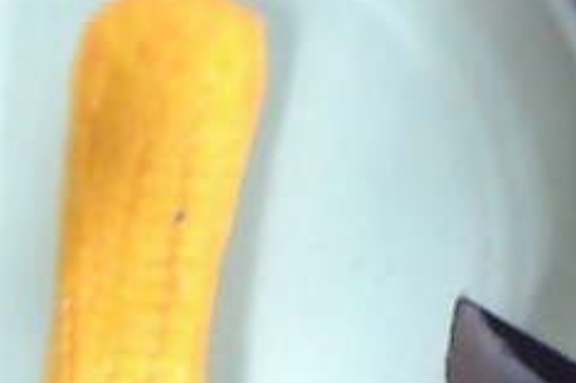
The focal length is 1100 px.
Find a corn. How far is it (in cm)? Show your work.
Position in the image: (172, 57)
Edge pixels: (56, 304), (208, 329)
Size in pixels = √((208 - 56)² + (329 - 304)²) = 154 px
Real size ≈ 2.9 cm
Distance = focal length · real size / size in pixels = 1100 · 2.9 / 154 = 20.7 cm
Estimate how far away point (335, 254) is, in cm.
24.6
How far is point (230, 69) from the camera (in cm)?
21.2
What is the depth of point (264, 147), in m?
0.248
